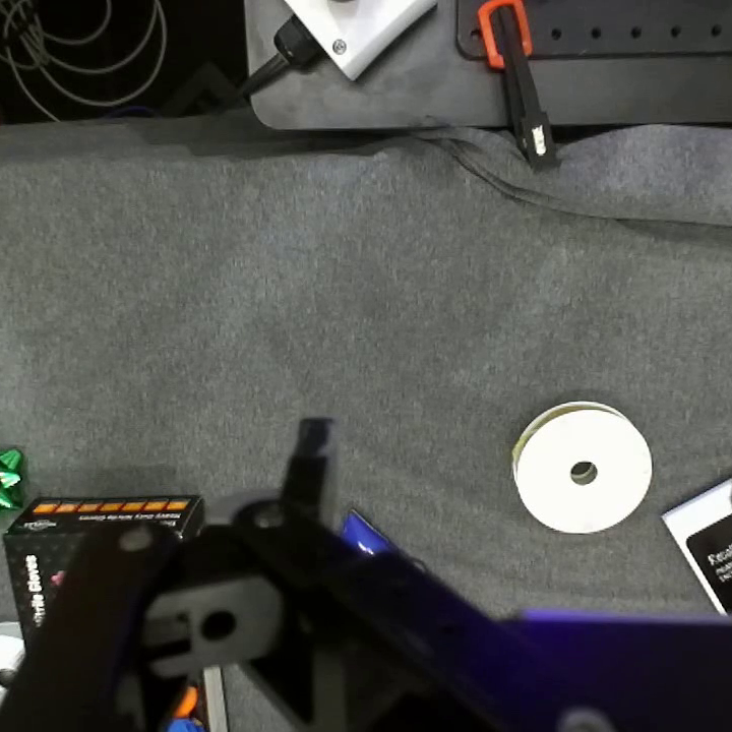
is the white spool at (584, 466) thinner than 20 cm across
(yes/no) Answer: yes
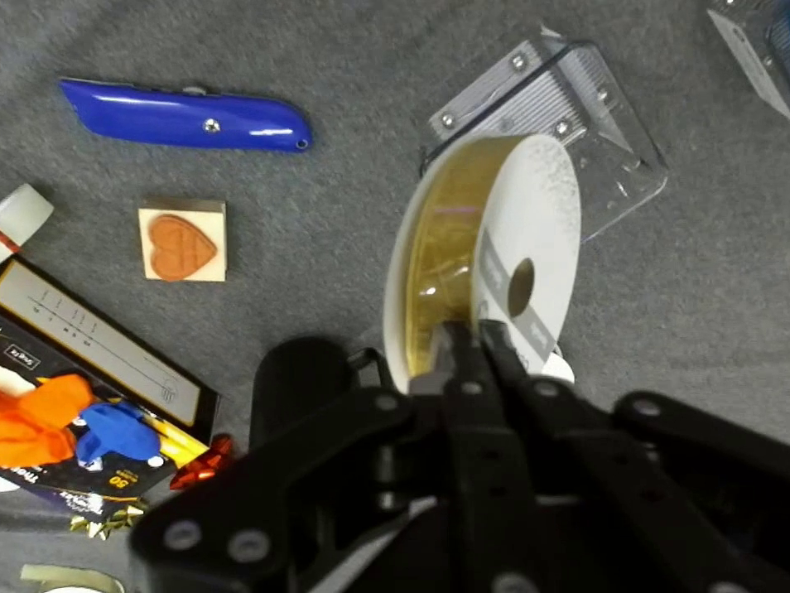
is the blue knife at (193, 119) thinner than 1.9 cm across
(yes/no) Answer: no
